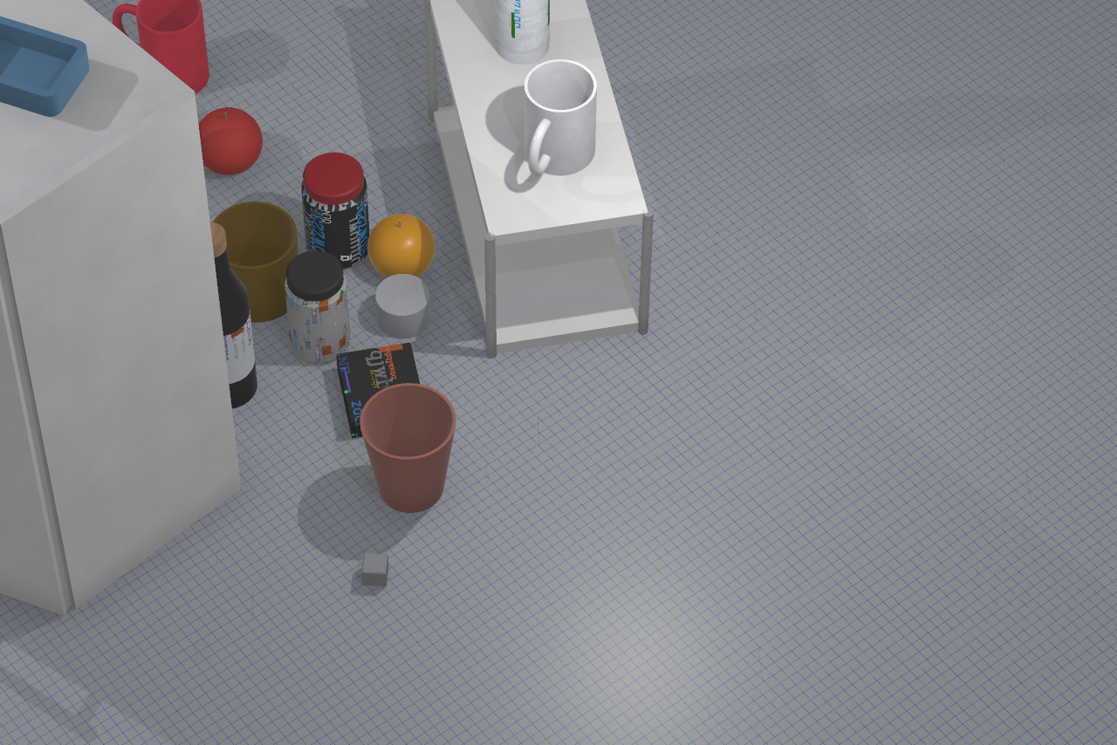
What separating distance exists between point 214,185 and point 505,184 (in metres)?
0.391

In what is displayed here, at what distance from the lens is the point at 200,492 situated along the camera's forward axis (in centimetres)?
309.3

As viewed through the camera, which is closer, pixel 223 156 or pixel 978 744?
pixel 978 744

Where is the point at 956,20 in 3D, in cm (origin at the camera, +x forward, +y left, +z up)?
(354.4, -43.6, 38.6)

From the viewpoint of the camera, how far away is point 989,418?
10.513 ft

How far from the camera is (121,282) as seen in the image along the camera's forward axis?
279.1cm

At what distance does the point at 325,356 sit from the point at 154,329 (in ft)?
1.246

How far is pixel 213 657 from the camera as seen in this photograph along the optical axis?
3.023 metres

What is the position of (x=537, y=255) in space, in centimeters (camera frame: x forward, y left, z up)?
(331.2, 2.2, 12.0)

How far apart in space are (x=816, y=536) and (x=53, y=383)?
2.514 ft

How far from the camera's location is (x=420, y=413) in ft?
10.220

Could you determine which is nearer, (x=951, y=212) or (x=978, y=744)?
(x=978, y=744)

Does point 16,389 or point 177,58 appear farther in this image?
point 177,58

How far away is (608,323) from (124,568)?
21.68 inches

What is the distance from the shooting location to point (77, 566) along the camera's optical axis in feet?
9.881

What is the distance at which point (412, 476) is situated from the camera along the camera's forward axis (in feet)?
10.059

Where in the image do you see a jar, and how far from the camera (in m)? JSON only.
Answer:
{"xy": [336, 208], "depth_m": 3.238}

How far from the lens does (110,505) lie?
2.991 meters
